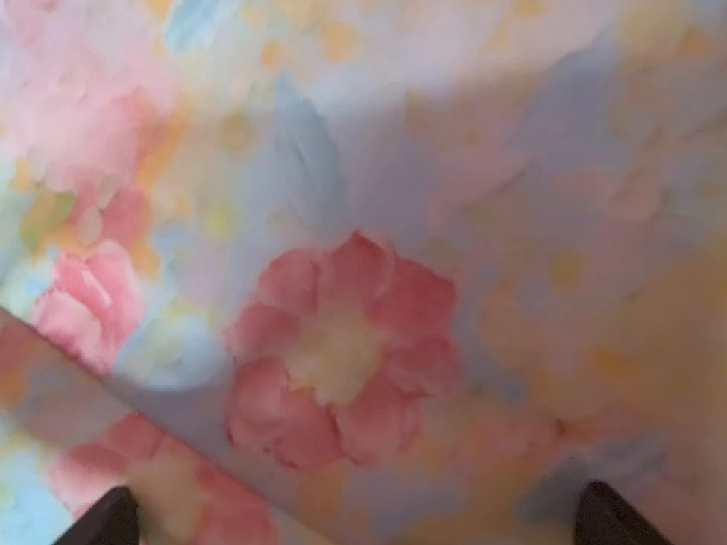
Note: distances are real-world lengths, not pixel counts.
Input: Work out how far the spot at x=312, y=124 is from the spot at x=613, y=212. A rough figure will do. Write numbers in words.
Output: six centimetres
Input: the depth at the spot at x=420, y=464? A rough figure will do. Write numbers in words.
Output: ten centimetres
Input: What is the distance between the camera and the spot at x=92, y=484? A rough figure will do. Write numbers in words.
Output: eleven centimetres
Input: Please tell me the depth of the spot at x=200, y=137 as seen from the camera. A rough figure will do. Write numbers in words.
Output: ten centimetres
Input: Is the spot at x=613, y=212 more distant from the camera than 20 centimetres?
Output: no
